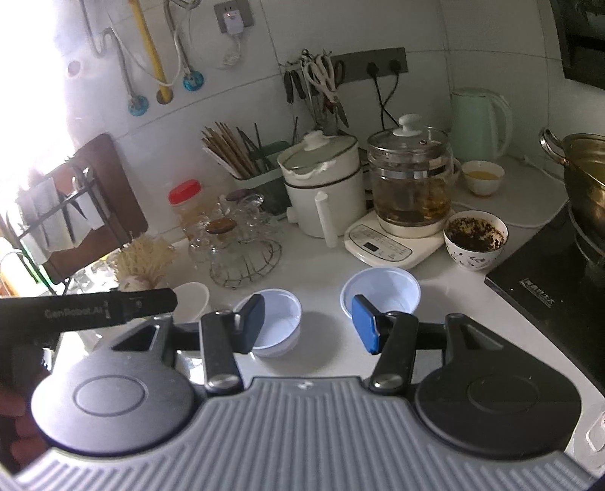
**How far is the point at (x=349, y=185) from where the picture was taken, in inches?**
About 21.4 inches.

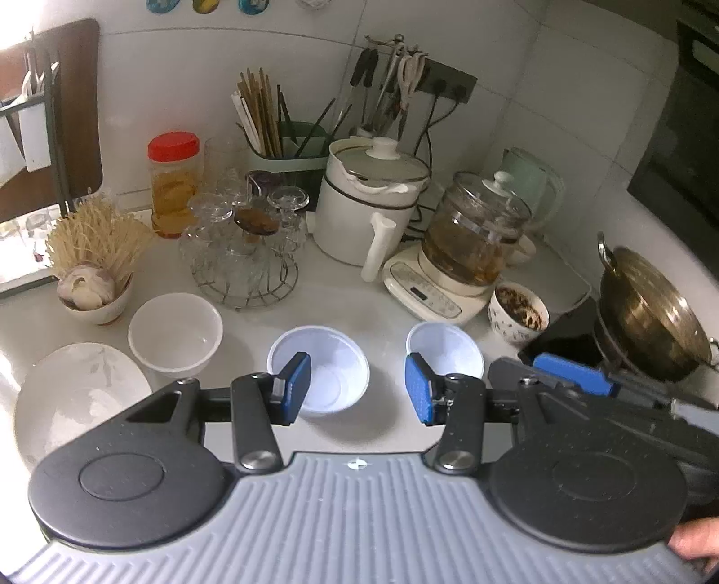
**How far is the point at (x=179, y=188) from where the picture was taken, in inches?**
About 19.1 inches.

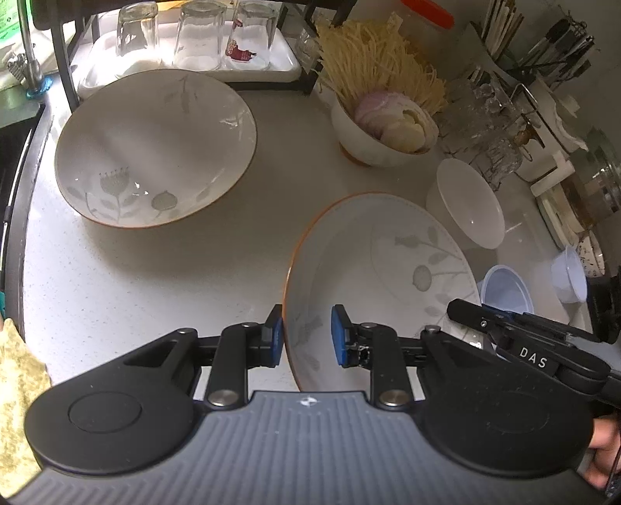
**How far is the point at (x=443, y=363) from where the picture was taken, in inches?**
About 2.9 inches.

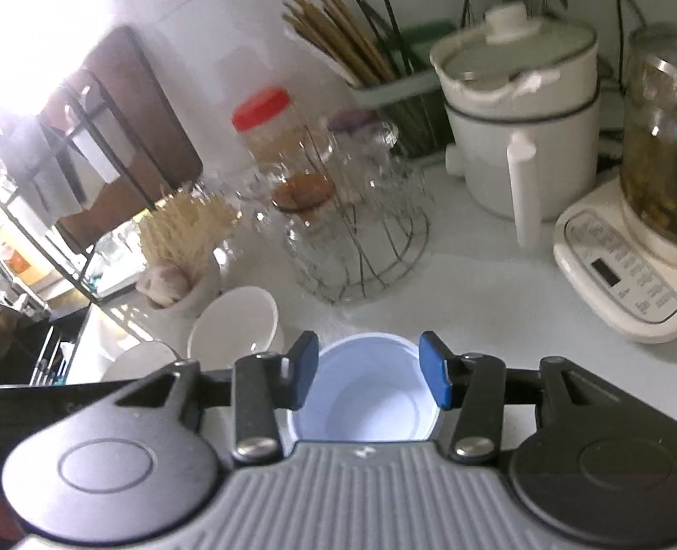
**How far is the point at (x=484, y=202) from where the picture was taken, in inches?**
About 15.2 inches.

